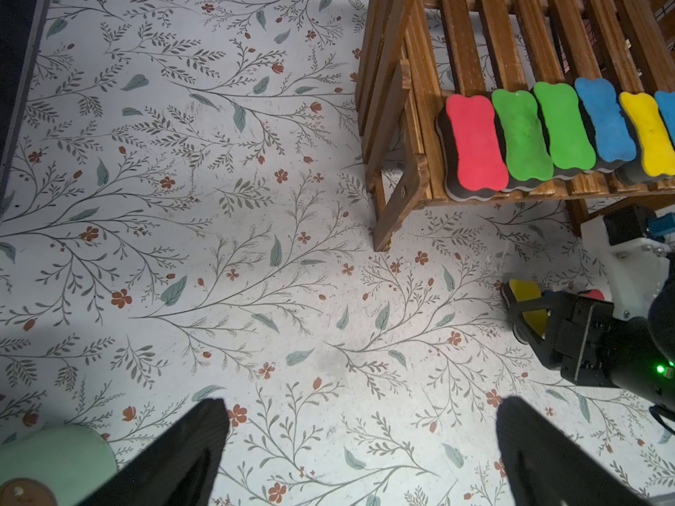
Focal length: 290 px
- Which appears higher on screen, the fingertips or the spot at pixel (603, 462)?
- The fingertips are higher in the frame.
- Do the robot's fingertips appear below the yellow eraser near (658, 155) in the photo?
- Yes.
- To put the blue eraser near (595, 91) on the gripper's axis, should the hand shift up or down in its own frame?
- In the gripper's frame, pointing straight at the blue eraser near (595, 91) requires the gripper to move up.
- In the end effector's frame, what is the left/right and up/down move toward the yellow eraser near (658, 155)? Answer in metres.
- Move the gripper 0.232 m right and 0.048 m up.
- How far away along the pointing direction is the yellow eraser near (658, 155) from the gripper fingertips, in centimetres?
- 16.5 cm.
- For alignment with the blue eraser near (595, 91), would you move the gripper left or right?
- Right, as far as I can tell.
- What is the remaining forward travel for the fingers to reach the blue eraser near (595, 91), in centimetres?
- Close to 19.2 cm.
